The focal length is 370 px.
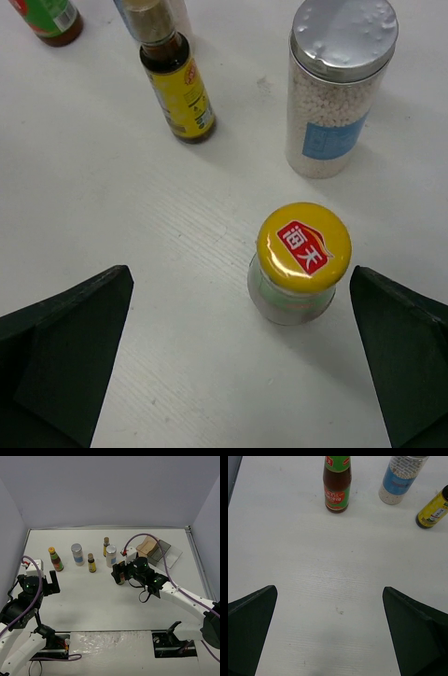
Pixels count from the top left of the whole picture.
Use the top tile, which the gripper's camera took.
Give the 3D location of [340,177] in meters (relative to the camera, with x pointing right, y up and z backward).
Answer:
(0.104, 0.042, -0.325)

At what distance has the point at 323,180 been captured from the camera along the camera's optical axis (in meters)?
0.33

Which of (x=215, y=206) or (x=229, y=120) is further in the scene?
(x=229, y=120)

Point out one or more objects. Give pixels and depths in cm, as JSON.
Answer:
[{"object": "upright yellow-capped bottle", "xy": [301, 250], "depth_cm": 12.4}]

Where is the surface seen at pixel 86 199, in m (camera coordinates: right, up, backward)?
(-0.129, 0.023, -0.350)

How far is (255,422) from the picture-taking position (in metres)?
0.28

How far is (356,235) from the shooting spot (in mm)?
308

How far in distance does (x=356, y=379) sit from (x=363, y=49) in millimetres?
232

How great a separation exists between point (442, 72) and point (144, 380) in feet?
1.27

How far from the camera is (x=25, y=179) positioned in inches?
14.31

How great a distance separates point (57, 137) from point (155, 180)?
116 millimetres

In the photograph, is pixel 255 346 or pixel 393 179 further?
pixel 393 179

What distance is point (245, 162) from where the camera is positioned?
33.9 centimetres

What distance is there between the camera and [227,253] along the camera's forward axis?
1.045 ft

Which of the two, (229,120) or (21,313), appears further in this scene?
(229,120)

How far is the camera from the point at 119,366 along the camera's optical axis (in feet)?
1.00

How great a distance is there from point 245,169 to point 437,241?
0.17 metres

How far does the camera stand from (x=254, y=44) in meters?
0.37
